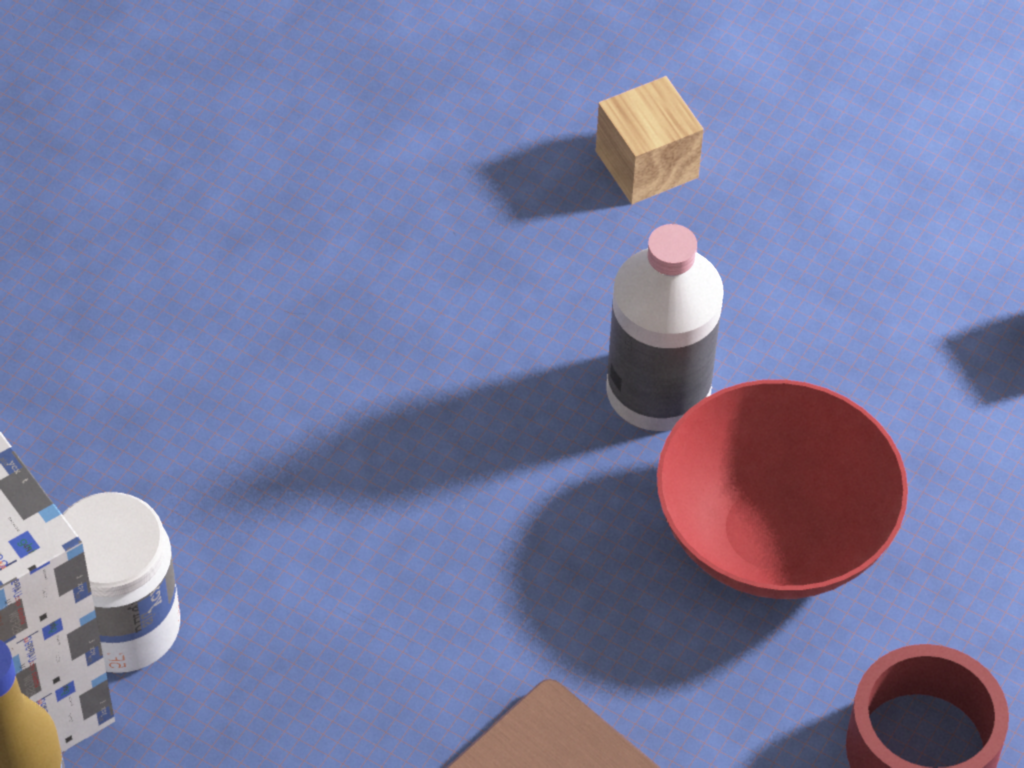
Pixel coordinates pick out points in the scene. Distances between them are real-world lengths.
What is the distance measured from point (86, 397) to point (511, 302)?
29.0 cm

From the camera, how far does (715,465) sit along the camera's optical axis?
6.589 feet

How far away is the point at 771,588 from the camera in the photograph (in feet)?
6.261

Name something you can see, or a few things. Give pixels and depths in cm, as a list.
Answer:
- bowl [781, 488]: 201.4 cm
- block [649, 140]: 211.3 cm

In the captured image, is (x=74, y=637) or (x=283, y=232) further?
(x=283, y=232)

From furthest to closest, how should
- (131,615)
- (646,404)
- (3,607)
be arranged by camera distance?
(646,404)
(131,615)
(3,607)

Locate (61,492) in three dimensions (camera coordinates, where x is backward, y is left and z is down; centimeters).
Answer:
(-200.8, 28.9, 7.0)

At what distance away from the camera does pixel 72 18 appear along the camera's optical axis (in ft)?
7.335

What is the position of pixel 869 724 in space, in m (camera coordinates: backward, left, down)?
(-1.868, -0.213, 0.203)

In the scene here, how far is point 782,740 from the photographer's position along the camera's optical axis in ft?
6.283

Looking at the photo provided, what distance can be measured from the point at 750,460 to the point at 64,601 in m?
0.479

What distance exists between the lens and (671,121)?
2.123 meters

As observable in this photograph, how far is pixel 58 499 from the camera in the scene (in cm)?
200.5

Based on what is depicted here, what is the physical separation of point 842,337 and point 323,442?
0.354m

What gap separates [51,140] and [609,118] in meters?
0.389

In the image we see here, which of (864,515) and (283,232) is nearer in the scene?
(864,515)

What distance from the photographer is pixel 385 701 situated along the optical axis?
1.926m

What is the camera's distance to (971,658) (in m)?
1.895
